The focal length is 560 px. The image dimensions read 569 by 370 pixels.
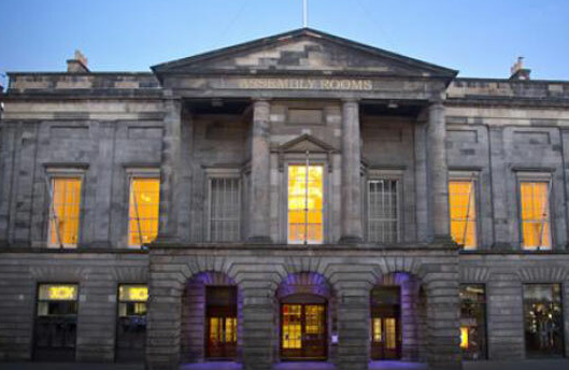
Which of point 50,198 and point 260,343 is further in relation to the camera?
point 50,198

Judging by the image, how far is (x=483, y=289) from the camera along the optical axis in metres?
27.8

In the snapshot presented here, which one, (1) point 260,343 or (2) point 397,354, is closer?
(1) point 260,343

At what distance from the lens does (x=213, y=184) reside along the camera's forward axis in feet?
92.8

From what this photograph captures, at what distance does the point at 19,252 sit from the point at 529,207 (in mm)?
25898

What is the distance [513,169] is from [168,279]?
18.2 meters

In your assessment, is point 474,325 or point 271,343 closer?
point 271,343

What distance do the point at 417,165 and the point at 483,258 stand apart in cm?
573

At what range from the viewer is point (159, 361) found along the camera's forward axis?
22914mm

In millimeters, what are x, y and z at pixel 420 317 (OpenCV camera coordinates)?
(6584, 6450, 27123)

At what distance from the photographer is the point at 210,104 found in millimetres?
26556

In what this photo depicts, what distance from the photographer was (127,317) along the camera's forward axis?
91.4 feet

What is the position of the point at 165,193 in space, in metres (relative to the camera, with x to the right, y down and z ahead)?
(-5.16, 0.35, 24.58)

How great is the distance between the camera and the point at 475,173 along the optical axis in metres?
28.9

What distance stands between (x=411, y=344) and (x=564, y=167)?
12.4 meters

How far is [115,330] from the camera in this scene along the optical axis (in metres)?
27.6

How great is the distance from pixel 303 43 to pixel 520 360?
1838 centimetres

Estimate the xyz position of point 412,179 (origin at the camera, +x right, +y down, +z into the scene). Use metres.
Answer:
(6.45, -0.30, 28.16)

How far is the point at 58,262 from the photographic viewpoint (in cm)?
2815

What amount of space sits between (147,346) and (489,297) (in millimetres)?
16393

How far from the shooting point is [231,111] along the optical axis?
91.1 ft
